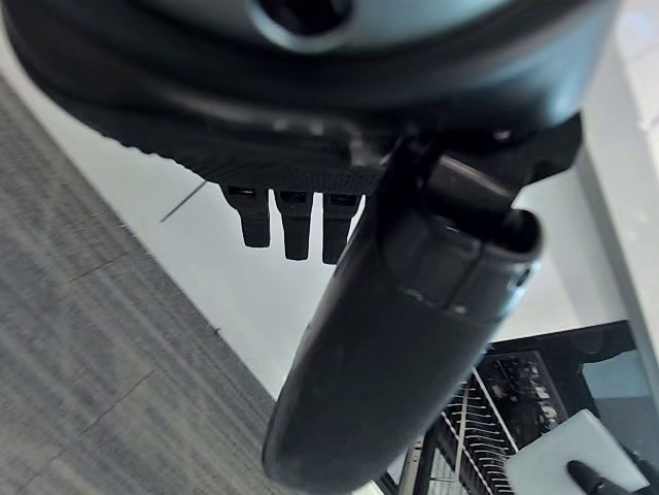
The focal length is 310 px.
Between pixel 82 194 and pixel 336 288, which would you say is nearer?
pixel 336 288

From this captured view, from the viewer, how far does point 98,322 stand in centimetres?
59.6

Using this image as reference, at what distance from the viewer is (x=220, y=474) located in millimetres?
662

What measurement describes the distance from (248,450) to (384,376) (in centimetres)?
81.9

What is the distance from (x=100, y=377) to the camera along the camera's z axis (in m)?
0.569

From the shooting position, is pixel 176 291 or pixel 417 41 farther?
pixel 176 291

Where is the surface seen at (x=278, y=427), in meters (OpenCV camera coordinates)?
(-0.015, 0.040, 0.075)

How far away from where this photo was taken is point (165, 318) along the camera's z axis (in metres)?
0.689

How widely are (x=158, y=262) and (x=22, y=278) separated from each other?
22.8 cm

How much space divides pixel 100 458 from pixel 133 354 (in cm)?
17.7

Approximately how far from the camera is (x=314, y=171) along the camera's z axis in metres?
0.071

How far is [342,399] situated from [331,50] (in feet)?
0.208

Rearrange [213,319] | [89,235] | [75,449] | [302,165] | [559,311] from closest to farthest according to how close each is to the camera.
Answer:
[302,165], [559,311], [75,449], [89,235], [213,319]

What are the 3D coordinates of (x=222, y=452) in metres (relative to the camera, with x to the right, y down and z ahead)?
(-0.263, 0.423, 0.682)

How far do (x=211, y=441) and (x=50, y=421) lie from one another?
289 mm

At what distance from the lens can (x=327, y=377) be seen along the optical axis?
0.215 ft

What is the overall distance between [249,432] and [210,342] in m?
0.233

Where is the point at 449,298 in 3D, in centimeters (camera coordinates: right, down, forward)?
(1.8, 0.7, 5.3)

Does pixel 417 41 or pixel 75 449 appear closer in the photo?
pixel 417 41

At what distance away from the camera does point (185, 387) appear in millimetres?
673

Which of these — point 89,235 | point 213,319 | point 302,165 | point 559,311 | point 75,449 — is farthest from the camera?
point 213,319

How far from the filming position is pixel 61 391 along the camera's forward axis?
0.522 meters

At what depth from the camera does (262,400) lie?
79.3 centimetres
